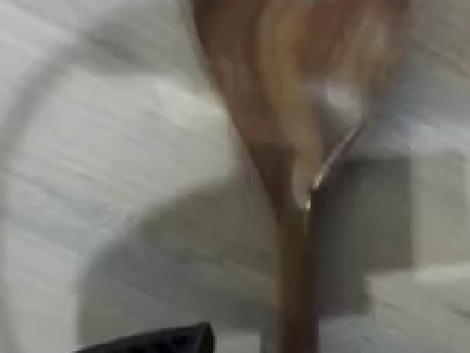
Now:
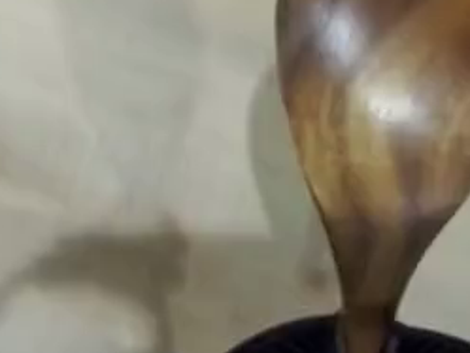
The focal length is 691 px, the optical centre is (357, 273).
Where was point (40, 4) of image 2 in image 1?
out of view
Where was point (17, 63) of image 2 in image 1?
out of view
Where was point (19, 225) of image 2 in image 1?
out of view
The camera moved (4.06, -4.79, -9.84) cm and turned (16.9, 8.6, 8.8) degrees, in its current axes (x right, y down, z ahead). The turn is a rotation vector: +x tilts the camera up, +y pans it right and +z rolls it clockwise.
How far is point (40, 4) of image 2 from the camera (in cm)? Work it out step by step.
Same point in image 1: out of view, so can't triangulate
Estimated depth ~ 31.1 cm
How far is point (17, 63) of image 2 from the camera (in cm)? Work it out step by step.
Same point in image 1: out of view, so can't triangulate
Estimated depth ~ 30.8 cm
